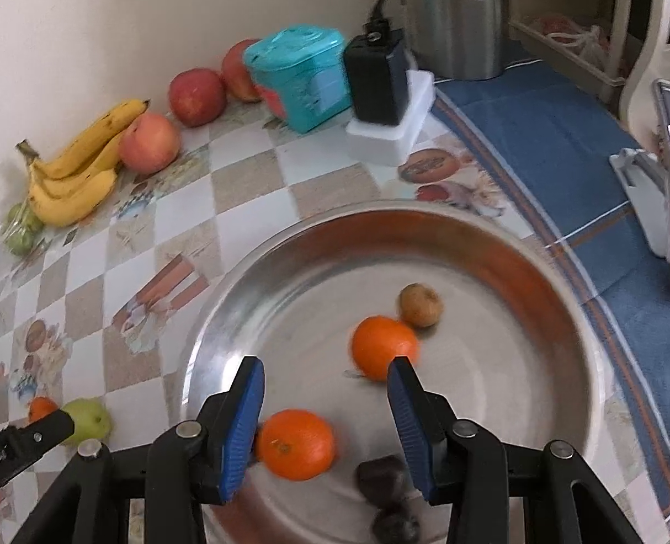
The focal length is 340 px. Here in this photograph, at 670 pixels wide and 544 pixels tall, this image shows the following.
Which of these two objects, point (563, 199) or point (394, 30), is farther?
point (394, 30)

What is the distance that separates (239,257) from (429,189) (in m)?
0.154

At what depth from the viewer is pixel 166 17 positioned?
30.2 cm

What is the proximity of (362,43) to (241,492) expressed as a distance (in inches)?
11.93

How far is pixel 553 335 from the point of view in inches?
6.27

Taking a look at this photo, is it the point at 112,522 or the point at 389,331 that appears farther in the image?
the point at 389,331

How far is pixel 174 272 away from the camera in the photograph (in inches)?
10.15

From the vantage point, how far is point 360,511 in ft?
0.501

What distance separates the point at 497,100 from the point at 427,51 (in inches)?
3.82

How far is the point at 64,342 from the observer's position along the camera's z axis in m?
0.251

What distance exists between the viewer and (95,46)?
287 millimetres

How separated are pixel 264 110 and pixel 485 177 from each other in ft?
0.827

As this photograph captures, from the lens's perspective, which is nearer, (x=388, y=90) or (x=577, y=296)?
(x=577, y=296)

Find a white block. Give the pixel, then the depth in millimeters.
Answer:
(393, 140), 245 millimeters

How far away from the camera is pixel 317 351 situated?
20.5cm

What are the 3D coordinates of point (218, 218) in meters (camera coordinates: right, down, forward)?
(-0.099, -0.046, 0.274)

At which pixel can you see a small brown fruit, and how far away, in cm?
(420,305), 18.1 cm

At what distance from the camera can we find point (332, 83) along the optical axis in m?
0.279

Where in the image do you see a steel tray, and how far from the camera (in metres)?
[535,264], 0.167 metres

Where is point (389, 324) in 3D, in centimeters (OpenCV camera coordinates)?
(2.8, 2.7, 16.9)

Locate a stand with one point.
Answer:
(644, 198)
